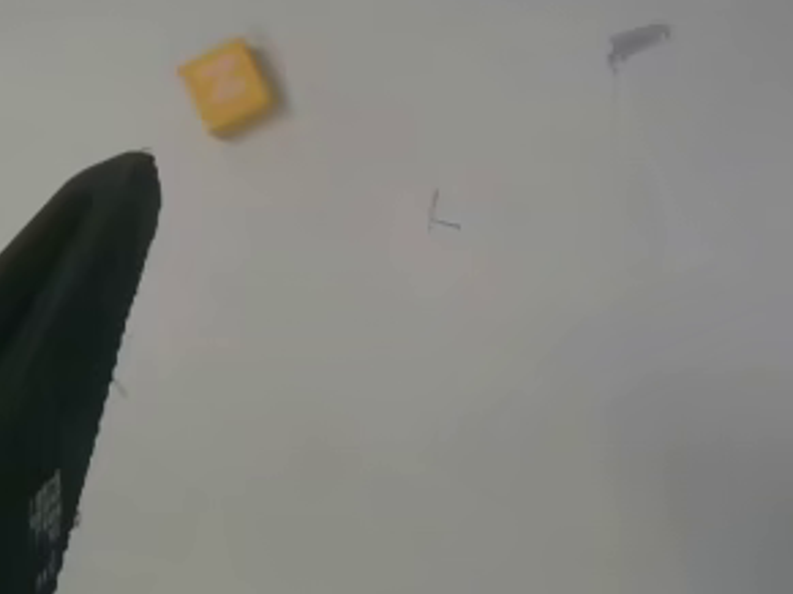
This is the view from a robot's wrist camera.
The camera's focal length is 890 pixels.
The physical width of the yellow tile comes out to 0.029 meters.
